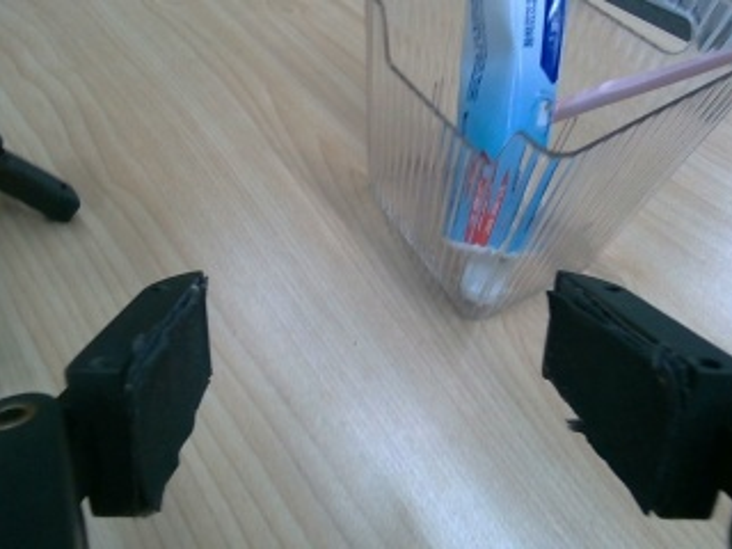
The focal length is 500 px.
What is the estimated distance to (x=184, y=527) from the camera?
7.03 inches

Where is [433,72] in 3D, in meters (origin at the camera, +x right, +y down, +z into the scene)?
(0.031, -0.095, 0.235)

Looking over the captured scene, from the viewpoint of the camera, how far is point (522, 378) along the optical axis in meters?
0.216

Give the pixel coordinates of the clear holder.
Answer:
(563, 149)

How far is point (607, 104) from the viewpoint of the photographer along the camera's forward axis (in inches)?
7.69

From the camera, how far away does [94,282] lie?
0.235 metres

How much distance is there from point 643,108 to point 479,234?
0.267 ft

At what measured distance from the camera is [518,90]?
189 mm

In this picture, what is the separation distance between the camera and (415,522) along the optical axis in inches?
7.22

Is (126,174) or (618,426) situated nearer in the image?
(618,426)

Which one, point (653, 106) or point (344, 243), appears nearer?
point (653, 106)

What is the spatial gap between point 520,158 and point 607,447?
94mm

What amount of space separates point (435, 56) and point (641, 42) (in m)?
0.083

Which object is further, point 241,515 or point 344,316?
point 344,316

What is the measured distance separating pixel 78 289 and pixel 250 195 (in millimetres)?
98

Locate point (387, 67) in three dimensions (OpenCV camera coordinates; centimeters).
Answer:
(0.8, -8.1, 19.6)

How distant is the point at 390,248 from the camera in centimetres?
25.1

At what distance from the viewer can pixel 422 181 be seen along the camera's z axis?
209 mm
